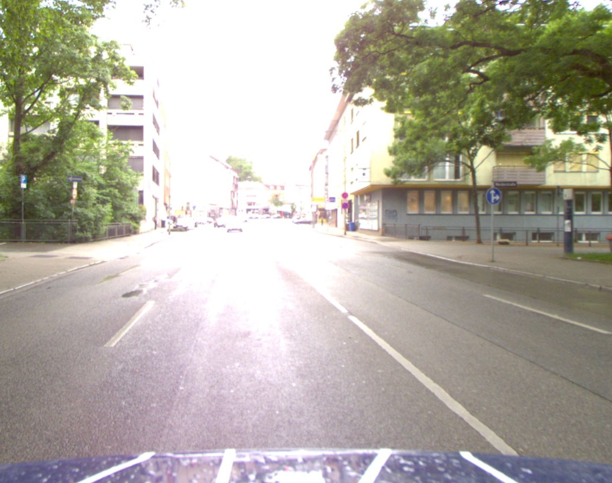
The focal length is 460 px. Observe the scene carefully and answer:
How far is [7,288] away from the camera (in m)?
9.66

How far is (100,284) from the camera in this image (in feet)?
35.6

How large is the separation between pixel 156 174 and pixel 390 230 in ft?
98.3

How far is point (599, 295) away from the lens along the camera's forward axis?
457 inches

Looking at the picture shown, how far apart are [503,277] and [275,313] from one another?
8.61 meters

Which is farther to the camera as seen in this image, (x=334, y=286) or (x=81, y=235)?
(x=81, y=235)

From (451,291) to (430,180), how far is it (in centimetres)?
2560

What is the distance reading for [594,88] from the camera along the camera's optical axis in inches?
830

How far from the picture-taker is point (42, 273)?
492 inches

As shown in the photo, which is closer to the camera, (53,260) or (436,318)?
(436,318)

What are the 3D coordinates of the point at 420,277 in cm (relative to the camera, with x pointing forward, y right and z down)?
(1342, 299, 95)

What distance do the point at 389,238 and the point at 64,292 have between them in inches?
997

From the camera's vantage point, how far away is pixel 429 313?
329 inches

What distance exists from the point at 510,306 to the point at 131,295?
7.52m

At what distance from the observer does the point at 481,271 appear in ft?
50.4

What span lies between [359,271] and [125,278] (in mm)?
6884

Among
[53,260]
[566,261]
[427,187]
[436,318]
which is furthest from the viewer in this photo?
[427,187]

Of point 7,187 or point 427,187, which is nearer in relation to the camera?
point 7,187

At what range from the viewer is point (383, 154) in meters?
34.7

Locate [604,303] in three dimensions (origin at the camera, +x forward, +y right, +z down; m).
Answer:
(10.51, 5.85, 1.21)

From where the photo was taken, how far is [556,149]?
30637 mm

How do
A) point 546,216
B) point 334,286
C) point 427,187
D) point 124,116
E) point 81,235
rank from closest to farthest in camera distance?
point 334,286 < point 81,235 < point 427,187 < point 546,216 < point 124,116

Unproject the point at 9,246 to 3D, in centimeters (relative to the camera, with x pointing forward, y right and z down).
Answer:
(1990, -1420, 29)
